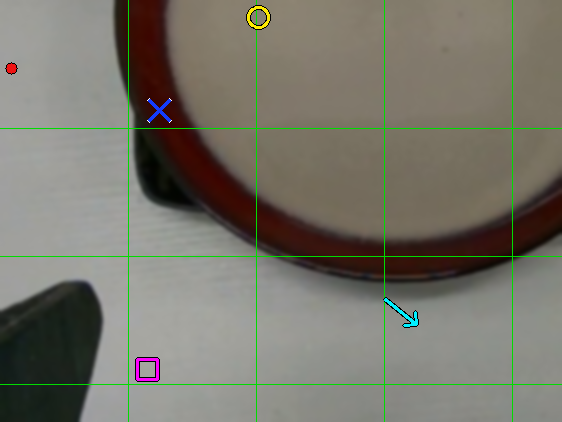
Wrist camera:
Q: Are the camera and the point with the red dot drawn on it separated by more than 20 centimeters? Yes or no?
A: Yes.
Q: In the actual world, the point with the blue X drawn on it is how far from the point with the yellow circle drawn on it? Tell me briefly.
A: About 5.3 centimeters.
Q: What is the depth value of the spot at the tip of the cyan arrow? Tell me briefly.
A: Approximately 31.7 centimeters.
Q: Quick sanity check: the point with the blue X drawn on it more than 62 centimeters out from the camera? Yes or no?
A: No.
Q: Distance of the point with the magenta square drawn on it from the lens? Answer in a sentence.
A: It's about 32.6 centimeters away.
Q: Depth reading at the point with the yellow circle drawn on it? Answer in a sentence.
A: Its depth is about 30.6 centimeters.
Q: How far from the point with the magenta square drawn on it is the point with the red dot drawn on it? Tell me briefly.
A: Somewhere around 13.5 centimeters.
